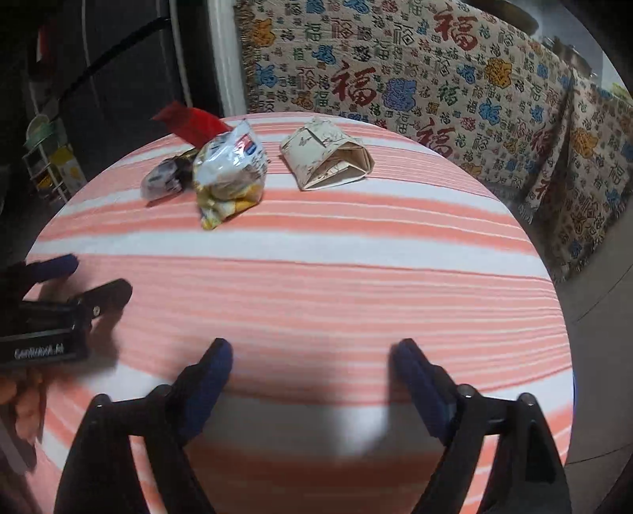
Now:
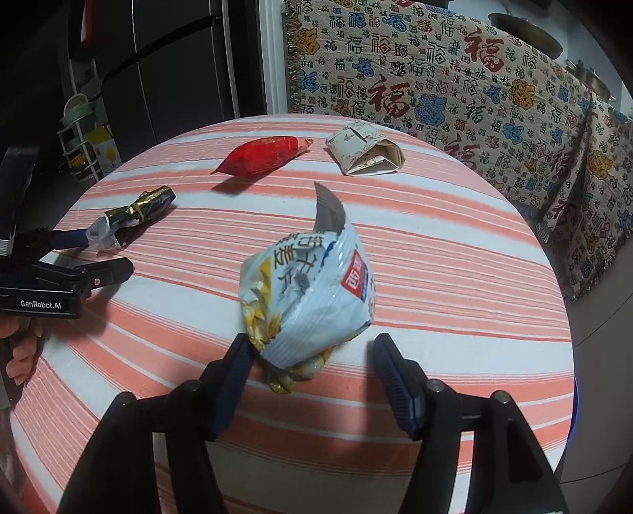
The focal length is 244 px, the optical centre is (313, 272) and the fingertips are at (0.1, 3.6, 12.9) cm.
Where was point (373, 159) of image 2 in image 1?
[335, 167]
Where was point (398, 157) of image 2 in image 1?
[365, 160]
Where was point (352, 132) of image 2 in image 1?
[308, 134]
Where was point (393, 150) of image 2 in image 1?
[359, 153]
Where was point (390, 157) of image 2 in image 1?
[356, 160]
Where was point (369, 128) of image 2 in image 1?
[328, 127]
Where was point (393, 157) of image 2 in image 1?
[360, 160]
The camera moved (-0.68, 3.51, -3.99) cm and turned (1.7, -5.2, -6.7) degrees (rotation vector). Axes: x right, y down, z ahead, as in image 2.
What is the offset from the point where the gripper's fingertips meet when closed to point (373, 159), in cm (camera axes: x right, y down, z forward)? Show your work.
In image 1: (335, 167)
Lens distortion: too large to triangulate
Depth by eye ~ 21.9 cm
Right of the camera ~ 6.0 cm
Down from the camera ~ -11.3 cm
Offset = (right, down, depth) - fingertips = (6.0, -11.3, 21.9) - (0.1, 3.6, 12.9) = (5.9, -14.9, 9.0) cm
If I closed now, would that point be between the fingertips? no
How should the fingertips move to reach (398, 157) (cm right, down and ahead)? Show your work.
In image 1: (365, 160)
Lens distortion: too large to triangulate
Depth by eye ~ 21.9 cm
Right of the camera ~ 8.8 cm
Down from the camera ~ -11.9 cm
Offset = (right, down, depth) - fingertips = (8.8, -11.9, 21.9) - (0.1, 3.6, 12.9) = (8.7, -15.5, 9.0) cm
If I closed now, would that point be between the fingertips? no
